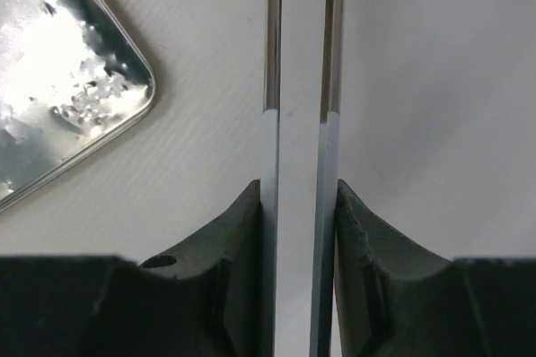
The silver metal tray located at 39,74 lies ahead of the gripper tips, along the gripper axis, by 7.4 centimeters.
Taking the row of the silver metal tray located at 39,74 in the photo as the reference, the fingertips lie below it.
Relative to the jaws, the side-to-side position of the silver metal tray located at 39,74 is 13.6 centimeters left.
